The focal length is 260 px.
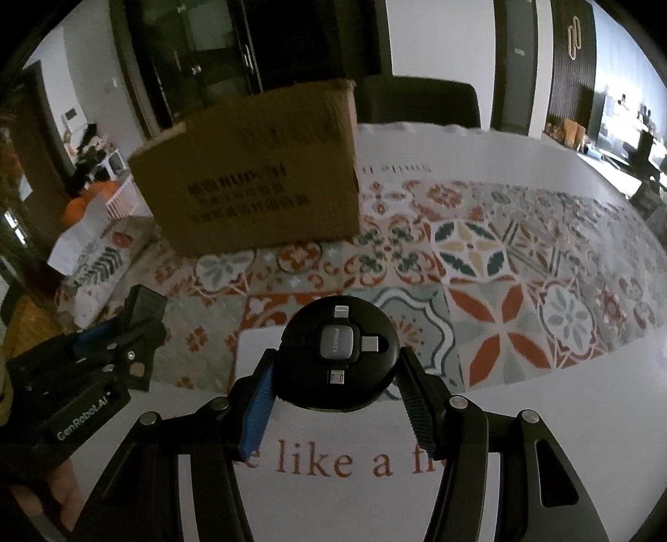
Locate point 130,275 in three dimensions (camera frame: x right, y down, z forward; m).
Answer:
(-0.309, -0.017, 0.292)

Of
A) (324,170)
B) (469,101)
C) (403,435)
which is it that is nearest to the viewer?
(403,435)

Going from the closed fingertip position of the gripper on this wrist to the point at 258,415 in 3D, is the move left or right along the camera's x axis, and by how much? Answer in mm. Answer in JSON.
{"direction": "left", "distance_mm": 27}

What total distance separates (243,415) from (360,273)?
186 mm

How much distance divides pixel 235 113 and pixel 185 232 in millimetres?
151

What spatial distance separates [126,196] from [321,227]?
0.493 meters

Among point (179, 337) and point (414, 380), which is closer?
point (414, 380)

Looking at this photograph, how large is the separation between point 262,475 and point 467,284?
23.2 cm

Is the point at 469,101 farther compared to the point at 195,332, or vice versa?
the point at 469,101

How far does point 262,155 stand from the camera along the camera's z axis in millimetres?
186

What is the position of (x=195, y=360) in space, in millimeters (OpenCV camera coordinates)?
(-129, 67, 200)

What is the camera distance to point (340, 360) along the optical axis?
0.098 m

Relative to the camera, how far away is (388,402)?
16.5cm

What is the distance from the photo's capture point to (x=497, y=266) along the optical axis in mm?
225

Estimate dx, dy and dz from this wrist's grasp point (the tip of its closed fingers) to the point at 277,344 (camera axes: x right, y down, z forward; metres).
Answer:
(-0.044, 0.005, 0.048)

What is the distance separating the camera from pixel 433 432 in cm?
6.3

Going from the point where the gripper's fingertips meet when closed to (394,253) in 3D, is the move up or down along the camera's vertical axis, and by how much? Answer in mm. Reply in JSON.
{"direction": "up", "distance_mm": 70}

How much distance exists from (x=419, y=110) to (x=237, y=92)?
1.156 metres

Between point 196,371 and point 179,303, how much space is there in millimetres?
91

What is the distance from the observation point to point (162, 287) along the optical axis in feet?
0.871

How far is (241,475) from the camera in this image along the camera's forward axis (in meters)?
0.139

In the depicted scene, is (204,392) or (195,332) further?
(195,332)

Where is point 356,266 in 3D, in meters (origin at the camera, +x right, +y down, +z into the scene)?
(0.018, -0.020, 0.246)

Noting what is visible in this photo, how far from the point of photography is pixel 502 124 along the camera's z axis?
2.404 meters

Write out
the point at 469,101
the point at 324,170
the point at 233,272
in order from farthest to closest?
the point at 469,101, the point at 233,272, the point at 324,170

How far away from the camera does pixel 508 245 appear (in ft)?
0.788

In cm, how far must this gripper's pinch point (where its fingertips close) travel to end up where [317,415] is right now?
6.6
